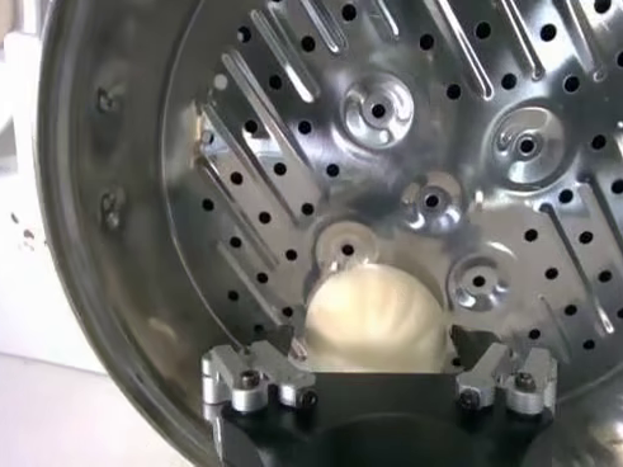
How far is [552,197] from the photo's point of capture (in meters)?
0.194

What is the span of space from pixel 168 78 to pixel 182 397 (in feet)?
0.534

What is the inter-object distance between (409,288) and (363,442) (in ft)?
0.295

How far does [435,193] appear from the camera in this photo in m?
0.205

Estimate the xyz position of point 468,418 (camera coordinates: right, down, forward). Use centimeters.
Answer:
(5.4, 6.3, 13.7)

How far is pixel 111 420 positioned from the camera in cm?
43.5

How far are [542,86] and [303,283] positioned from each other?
0.510 feet

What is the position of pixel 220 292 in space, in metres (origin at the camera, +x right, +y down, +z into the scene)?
(-0.052, 0.034, 0.246)

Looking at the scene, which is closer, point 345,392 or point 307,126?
point 345,392

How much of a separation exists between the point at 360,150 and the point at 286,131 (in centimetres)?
3.8

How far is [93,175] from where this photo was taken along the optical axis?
0.586 ft

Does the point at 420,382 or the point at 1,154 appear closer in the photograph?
the point at 420,382

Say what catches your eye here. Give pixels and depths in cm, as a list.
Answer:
- steamer [121,190]: 19.9 cm

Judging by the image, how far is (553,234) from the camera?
0.656 ft

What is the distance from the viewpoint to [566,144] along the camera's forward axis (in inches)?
7.25

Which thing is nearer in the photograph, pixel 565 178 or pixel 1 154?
pixel 565 178

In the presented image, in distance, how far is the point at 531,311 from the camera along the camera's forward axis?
217mm

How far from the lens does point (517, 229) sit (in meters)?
0.203
